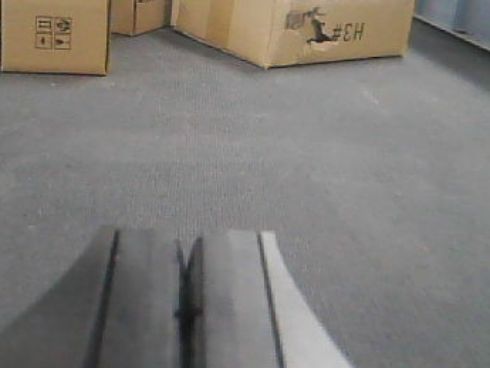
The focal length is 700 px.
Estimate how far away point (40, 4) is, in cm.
72.2
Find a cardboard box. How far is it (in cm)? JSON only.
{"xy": [274, 17], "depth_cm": 82.8}
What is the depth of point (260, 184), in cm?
52.5
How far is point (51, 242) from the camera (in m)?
0.42
